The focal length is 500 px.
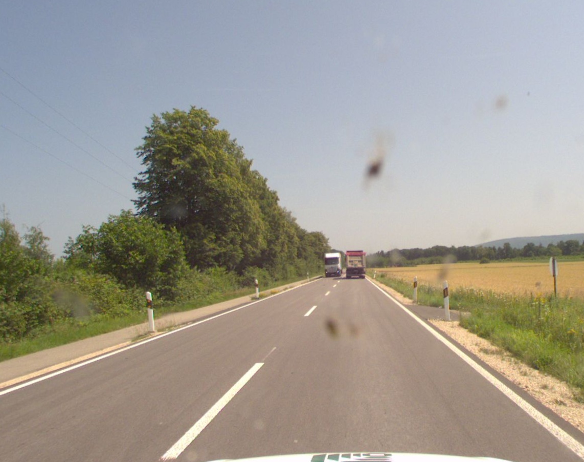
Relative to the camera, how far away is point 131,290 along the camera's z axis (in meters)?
24.5

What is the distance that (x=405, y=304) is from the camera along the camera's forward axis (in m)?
19.0

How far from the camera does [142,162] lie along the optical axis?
157 feet

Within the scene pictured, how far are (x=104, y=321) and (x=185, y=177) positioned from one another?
25.6 m

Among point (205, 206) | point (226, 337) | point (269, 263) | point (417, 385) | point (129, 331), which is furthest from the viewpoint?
point (269, 263)

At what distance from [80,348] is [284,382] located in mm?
8504

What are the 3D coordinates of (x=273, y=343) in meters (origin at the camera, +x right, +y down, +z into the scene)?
(-0.33, 2.28, 10.14)

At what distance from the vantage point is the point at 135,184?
44.3 m

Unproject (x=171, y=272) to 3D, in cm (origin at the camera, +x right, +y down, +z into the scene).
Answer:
(-605, 215, 2622)

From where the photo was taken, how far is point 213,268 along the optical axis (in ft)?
140

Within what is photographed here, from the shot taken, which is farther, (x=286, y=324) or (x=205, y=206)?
(x=205, y=206)

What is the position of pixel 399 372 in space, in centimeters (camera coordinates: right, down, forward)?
(157, 202, 694)

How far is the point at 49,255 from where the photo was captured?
5857cm

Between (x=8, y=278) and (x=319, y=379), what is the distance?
1380 cm

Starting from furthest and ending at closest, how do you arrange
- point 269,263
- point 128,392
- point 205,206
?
1. point 269,263
2. point 205,206
3. point 128,392

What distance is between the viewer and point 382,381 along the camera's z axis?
6.43 metres

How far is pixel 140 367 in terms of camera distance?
27.8ft

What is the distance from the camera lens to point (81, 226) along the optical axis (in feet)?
85.4

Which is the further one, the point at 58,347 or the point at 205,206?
the point at 205,206

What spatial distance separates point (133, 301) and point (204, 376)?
58.6 ft

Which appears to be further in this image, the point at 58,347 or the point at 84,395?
the point at 58,347

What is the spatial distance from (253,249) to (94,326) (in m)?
30.3

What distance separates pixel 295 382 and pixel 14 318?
476 inches
